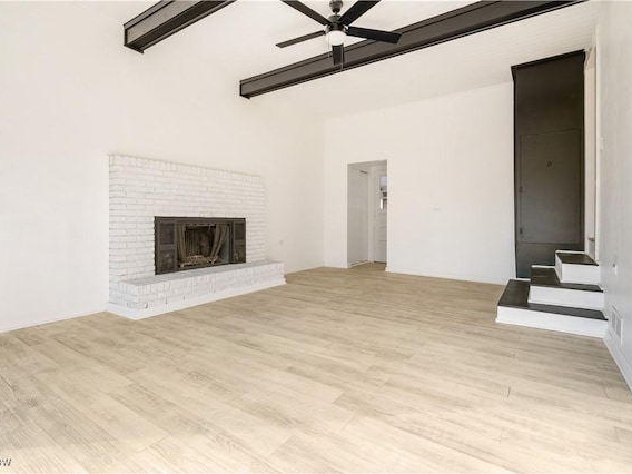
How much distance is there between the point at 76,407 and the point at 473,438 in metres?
2.01

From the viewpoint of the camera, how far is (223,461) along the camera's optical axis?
1.38 m

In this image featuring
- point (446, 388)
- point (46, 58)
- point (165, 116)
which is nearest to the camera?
point (446, 388)

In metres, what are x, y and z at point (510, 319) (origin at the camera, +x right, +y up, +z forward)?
(1.87, -0.80, 3.31)

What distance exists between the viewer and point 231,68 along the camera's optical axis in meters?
4.89

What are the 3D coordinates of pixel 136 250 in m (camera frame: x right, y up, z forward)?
(-2.12, -0.16, 3.90)

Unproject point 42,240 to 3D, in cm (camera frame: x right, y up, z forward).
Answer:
(-266, -4, 319)

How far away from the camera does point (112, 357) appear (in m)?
2.42

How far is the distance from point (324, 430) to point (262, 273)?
3.52m

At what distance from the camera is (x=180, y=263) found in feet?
14.6

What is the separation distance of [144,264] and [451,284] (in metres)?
4.50

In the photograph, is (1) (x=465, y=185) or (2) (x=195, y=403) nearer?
(2) (x=195, y=403)

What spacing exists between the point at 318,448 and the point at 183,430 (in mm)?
656

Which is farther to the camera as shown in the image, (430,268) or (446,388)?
(430,268)

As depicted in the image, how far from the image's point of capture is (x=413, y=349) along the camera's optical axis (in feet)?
8.66

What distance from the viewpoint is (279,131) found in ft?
20.6

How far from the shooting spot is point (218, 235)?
5.03 meters

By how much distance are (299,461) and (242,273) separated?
3.45 m

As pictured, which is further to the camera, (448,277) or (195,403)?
(448,277)

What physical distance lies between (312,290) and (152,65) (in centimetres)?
361

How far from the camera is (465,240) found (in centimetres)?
589

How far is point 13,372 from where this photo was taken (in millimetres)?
2170

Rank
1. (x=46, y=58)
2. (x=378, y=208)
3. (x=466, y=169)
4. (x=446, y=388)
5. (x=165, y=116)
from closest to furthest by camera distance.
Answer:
1. (x=446, y=388)
2. (x=46, y=58)
3. (x=165, y=116)
4. (x=466, y=169)
5. (x=378, y=208)
